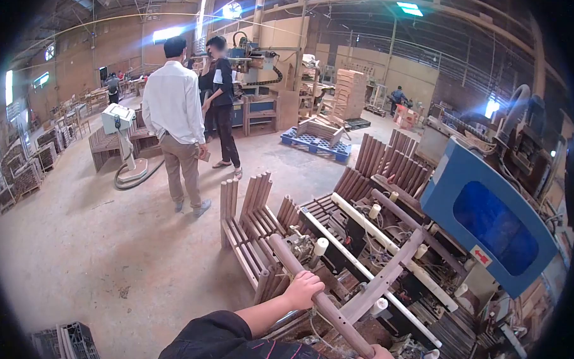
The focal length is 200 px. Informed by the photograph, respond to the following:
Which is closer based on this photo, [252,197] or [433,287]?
[433,287]

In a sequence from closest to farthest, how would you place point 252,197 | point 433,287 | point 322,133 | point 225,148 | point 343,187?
point 433,287, point 252,197, point 343,187, point 225,148, point 322,133

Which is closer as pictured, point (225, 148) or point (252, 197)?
point (252, 197)

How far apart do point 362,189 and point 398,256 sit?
933 millimetres

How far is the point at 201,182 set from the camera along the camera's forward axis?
223.4 cm

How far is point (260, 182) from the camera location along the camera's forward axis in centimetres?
136.5

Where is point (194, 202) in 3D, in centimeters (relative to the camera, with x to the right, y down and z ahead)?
(-88.7, 21.8, 171.0)

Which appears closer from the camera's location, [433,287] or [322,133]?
[433,287]

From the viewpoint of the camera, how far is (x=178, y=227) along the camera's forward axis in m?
1.618

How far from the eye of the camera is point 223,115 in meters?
1.989

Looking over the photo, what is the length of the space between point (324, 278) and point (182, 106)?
1356 mm

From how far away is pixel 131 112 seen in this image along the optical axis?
5.850 feet

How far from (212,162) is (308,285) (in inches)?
93.07

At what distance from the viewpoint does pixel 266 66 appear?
319.1 centimetres

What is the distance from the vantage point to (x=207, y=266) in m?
1.363

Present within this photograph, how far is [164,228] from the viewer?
1.585m

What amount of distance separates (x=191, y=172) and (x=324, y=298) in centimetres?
151.2

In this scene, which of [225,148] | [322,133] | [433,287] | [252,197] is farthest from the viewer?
[322,133]

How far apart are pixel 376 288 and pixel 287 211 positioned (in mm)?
864

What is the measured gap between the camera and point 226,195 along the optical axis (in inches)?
48.39

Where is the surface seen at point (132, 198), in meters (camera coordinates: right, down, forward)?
(-1.934, 0.228, 1.866)

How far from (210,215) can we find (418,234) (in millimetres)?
1765

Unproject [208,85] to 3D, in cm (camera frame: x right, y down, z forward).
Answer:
(-97.0, -117.9, 209.0)
